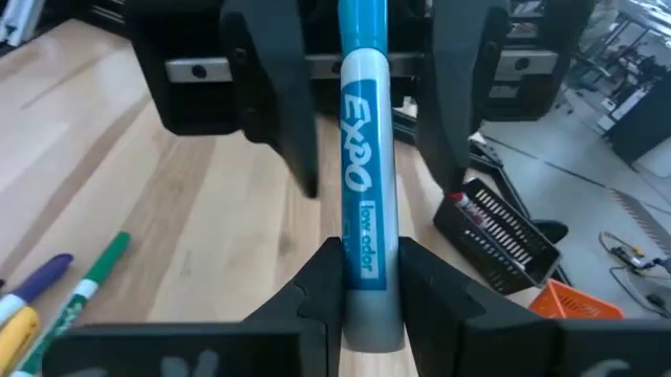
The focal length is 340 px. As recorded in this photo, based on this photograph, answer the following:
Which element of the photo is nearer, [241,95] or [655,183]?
[241,95]

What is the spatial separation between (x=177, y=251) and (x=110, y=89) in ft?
0.770

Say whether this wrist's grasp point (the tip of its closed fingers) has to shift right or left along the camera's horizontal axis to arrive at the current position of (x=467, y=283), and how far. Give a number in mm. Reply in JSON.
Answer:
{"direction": "right", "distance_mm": 18}

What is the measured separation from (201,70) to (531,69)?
14.3 cm

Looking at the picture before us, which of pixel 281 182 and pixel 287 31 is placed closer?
pixel 287 31

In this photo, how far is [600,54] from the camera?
15.334 ft

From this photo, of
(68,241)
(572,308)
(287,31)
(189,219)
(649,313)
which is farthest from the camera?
(649,313)

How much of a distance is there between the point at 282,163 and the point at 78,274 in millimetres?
237

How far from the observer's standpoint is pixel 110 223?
0.279 meters

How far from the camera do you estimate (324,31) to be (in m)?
0.144

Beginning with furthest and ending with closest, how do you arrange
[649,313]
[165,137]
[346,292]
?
1. [649,313]
2. [165,137]
3. [346,292]

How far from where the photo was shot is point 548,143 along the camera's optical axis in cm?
402.5

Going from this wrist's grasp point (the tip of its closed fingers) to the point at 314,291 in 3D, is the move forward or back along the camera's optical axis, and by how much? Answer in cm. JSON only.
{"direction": "back", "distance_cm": 3.9}

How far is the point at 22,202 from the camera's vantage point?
0.261 metres

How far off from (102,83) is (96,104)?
0.043 m

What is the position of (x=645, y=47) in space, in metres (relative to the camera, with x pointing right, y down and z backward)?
(3.936, -1.823, -4.309)

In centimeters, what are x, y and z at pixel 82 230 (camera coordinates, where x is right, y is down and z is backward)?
(-20.0, 3.2, -26.5)

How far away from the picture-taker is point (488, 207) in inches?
19.79

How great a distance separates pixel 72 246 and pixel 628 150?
5.959 m

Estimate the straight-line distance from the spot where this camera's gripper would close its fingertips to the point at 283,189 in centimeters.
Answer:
29.6

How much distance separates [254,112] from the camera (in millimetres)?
142

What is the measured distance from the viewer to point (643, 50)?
4321 millimetres

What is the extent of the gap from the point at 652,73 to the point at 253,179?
5.850 m

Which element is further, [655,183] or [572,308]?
[655,183]

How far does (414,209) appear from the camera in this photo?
18.70 inches

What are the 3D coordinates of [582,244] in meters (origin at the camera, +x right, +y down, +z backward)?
(1.916, 0.422, -2.630)

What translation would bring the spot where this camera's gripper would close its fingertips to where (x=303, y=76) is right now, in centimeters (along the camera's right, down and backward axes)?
(-2.1, -5.6, -0.2)
